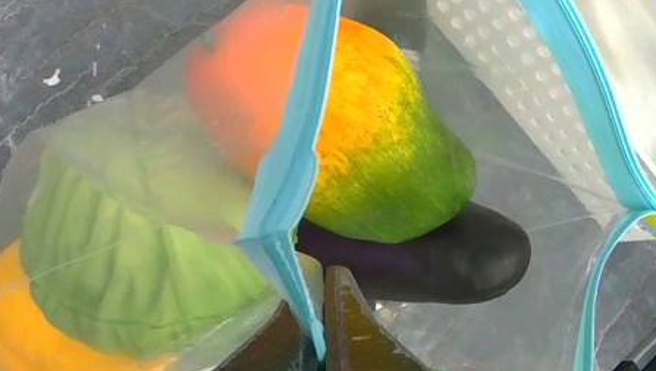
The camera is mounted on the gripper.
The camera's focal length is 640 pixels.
The surface at x=129, y=65 sits 35.7 cm from the camera.
The surface at x=653, y=254 sits 50.2 cm from the camera.
The surface at x=248, y=351 sits 9.3 cm from the camera.
The surface at x=259, y=354 sits 9.2 cm from the camera.
The surface at x=314, y=286 sits 12.6 cm from the camera.
The surface at x=473, y=219 sits 20.7 cm from the camera.
The camera sees the surface at x=650, y=352 at a depth of 48.0 cm.
